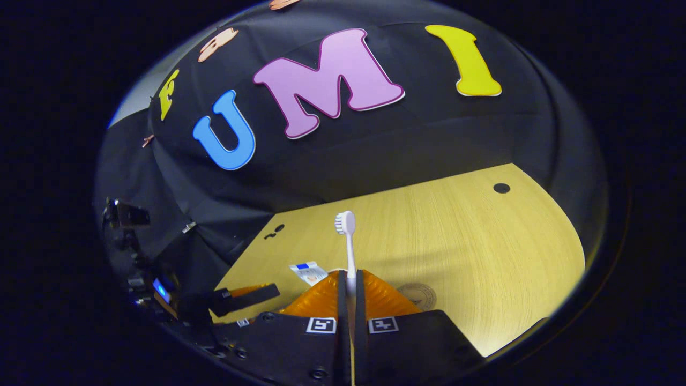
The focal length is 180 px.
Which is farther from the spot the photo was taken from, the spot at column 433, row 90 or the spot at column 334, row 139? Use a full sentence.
Of the spot at column 433, row 90 and the spot at column 334, row 139, the camera is farther from the spot at column 334, row 139.
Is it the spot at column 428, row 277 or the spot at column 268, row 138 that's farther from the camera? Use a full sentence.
From the camera's viewpoint, the farther of the spot at column 428, row 277 and the spot at column 268, row 138 is the spot at column 268, row 138.
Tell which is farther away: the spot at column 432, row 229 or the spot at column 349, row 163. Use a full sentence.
Checking the spot at column 432, row 229 against the spot at column 349, row 163, the farther from the camera turns out to be the spot at column 349, row 163.
